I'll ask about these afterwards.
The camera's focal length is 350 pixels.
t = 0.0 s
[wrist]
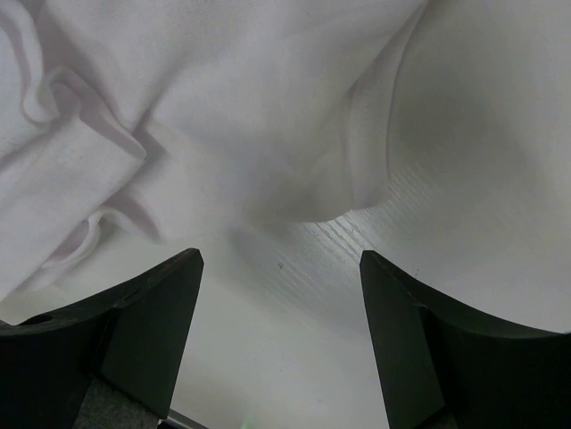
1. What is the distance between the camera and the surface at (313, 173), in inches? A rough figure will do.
6
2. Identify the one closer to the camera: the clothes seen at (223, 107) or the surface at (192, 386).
clothes seen at (223, 107)
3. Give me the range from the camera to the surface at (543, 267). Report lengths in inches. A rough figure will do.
7
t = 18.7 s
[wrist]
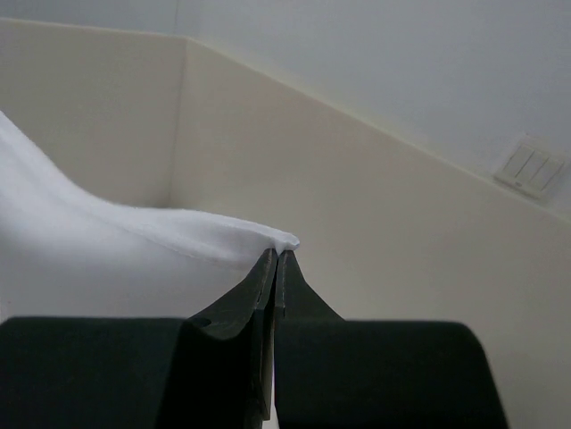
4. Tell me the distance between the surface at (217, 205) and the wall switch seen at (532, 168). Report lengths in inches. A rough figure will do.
31
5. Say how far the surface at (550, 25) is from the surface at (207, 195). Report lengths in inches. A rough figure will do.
35
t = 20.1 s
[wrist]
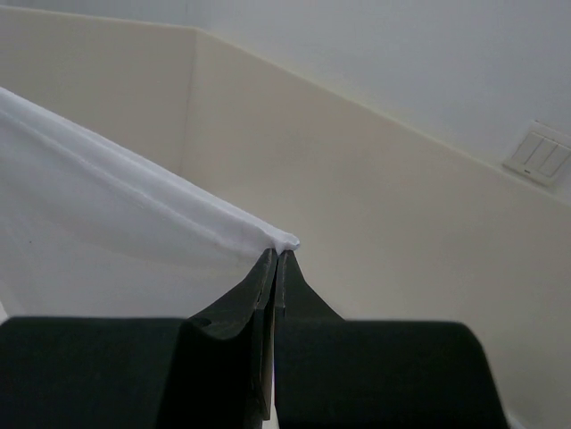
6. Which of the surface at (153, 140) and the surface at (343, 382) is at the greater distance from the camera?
surface at (153, 140)
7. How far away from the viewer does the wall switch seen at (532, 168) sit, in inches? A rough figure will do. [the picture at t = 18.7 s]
23
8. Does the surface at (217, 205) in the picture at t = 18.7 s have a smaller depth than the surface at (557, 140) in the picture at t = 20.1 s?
no
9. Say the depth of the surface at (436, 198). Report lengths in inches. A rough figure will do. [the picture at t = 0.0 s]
6
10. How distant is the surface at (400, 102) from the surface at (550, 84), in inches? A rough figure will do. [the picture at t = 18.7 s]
9
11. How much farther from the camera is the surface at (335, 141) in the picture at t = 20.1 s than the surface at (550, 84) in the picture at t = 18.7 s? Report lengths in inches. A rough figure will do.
10
